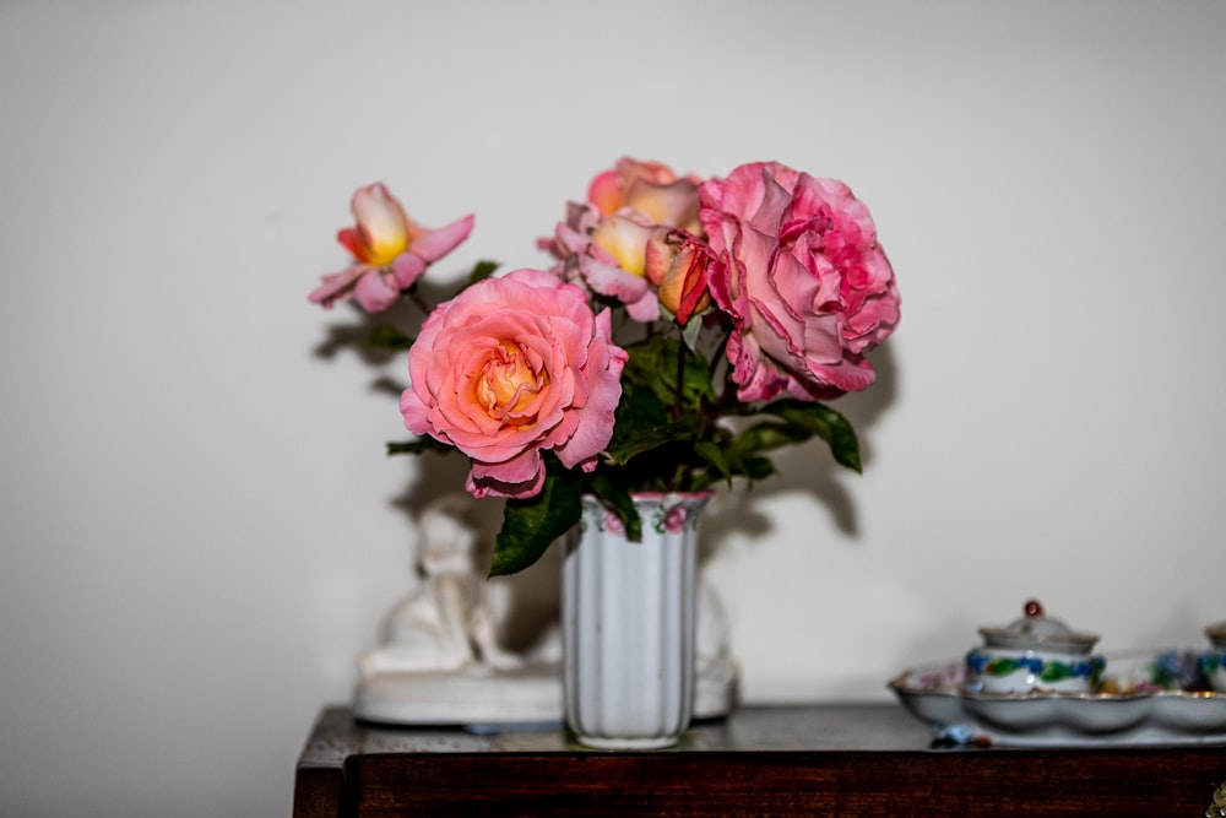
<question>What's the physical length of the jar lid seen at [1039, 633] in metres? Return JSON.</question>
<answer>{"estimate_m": 0.062}</answer>
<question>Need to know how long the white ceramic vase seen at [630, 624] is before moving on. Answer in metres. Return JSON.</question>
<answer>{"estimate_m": 0.128}</answer>
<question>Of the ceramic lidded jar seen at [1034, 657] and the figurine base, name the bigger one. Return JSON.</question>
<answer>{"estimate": "figurine base"}</answer>
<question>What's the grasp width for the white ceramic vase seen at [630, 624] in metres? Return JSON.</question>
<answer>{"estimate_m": 0.066}</answer>
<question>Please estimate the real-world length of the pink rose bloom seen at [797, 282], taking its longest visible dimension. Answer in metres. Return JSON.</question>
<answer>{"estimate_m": 0.114}</answer>
